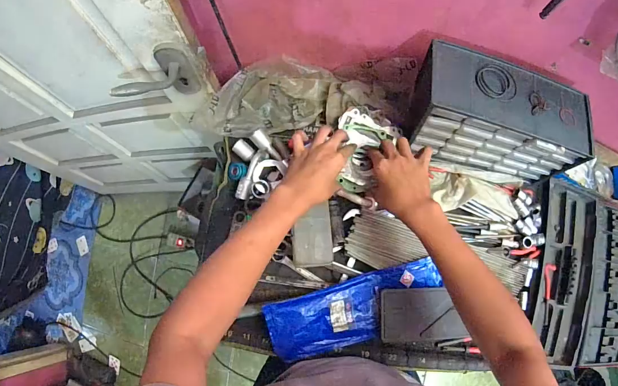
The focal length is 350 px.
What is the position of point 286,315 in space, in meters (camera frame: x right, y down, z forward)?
(-0.037, 0.195, 0.535)

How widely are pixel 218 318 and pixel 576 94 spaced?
0.643 meters

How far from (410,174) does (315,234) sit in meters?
0.184

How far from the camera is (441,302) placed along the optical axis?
1.765 ft

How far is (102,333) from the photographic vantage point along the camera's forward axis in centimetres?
125.6

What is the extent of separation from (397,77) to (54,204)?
157.3 centimetres

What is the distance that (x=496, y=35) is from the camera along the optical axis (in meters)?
0.465

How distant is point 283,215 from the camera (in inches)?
18.07

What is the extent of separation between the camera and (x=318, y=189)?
49.2 centimetres

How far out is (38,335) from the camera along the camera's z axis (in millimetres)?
1234

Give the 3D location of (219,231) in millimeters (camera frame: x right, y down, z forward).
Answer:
(-162, 67, 613)

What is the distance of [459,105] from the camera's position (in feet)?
1.459

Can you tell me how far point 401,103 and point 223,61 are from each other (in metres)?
0.361

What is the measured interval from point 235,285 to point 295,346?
21.1cm

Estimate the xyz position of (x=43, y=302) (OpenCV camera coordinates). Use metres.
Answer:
(-1.302, 0.477, 1.273)

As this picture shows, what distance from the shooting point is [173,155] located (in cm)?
102.9

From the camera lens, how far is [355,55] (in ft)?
1.991
